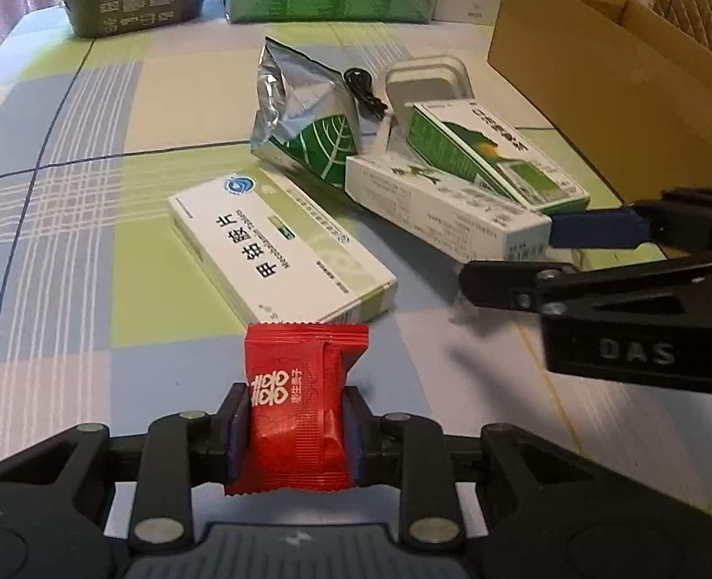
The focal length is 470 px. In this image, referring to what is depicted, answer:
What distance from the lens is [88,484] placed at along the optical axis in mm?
70

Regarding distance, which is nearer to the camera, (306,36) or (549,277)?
(549,277)

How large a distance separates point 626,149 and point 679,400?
211mm

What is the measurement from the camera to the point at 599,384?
238 mm

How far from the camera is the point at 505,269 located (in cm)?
17.3

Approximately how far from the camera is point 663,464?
20.8cm

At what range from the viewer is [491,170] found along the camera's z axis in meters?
0.24

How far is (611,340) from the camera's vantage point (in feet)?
0.35

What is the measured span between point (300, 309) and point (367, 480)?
4.71 inches

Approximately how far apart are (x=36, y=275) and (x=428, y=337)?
0.741 ft

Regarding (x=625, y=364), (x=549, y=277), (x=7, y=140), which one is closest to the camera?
(x=625, y=364)

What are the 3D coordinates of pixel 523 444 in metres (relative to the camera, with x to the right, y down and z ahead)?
(0.036, 0.033, 0.092)

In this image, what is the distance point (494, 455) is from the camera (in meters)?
0.09

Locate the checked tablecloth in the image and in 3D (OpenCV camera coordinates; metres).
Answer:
(55, 269), at (-0.174, -0.011, 0.234)

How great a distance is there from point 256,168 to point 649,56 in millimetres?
313

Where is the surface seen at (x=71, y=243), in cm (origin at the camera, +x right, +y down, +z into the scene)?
(-17.2, -2.8, 24.8)

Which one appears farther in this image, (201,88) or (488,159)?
(201,88)

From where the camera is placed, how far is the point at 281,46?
0.36m
